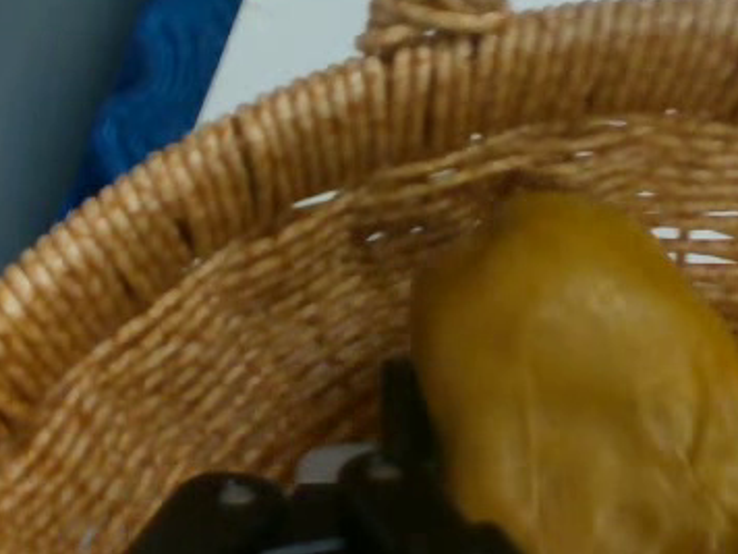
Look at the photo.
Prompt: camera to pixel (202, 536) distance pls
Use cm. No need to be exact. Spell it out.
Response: twelve centimetres

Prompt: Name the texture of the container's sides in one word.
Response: Woven

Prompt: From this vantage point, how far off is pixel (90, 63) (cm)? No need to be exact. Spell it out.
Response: fifty-five centimetres

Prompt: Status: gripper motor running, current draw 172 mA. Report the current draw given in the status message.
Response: The gripper motor is drawing 172 mA.

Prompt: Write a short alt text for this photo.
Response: Gripper beside a yellow-brown object in a basket

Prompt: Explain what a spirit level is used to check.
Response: A spirit level is used to check whether a surface is perfectly horizontal or vertical.

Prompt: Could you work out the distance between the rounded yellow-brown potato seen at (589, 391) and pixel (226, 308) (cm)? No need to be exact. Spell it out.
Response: six centimetres

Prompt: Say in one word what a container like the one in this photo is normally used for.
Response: Storage

